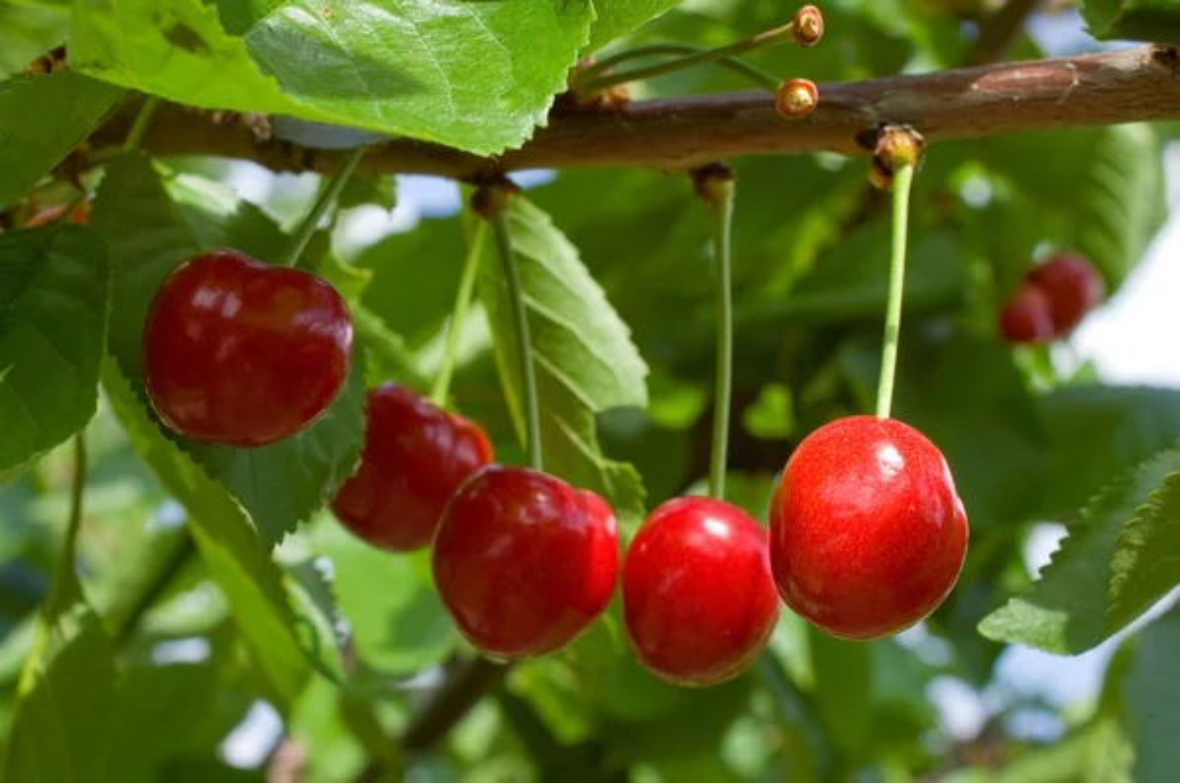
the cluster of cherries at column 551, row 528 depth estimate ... 9.8 inches
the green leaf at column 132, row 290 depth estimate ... 9.6 inches
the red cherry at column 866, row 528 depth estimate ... 8.6 inches
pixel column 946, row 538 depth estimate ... 8.7 inches
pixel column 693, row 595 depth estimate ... 9.6 inches
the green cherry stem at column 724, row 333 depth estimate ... 10.2 inches
